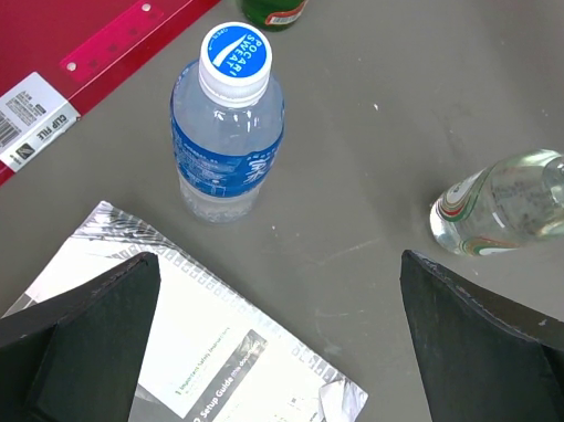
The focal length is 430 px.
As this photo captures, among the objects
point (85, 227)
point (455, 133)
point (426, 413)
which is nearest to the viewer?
point (85, 227)

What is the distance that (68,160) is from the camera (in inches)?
14.12

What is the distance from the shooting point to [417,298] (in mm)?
129

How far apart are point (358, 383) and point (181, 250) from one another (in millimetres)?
180

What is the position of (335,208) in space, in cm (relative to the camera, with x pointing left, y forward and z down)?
(-4.7, 38.5, -0.2)

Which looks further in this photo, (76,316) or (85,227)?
(85,227)

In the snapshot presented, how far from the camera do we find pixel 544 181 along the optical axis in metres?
0.270

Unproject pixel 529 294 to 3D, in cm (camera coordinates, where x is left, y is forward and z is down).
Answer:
(-22.5, 39.5, 7.6)

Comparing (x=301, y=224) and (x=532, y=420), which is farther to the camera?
(x=301, y=224)

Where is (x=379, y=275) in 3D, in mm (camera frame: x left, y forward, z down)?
(-85, 377, 56)

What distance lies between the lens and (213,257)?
35.9 cm

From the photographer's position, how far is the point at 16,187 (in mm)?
347

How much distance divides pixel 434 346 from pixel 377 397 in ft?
0.879

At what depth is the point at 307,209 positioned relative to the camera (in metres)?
0.381

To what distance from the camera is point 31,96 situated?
353 millimetres

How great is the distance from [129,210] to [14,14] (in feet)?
0.672

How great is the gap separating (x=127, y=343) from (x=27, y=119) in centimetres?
30.2

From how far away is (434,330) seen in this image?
0.115m

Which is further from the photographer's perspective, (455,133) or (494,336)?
(455,133)

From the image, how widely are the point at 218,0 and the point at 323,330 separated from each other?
0.323 m

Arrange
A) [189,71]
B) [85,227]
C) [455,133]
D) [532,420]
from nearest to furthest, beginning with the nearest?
[532,420]
[189,71]
[85,227]
[455,133]

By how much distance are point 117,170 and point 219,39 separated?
22.3 centimetres

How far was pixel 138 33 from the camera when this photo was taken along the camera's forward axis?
1.237 ft
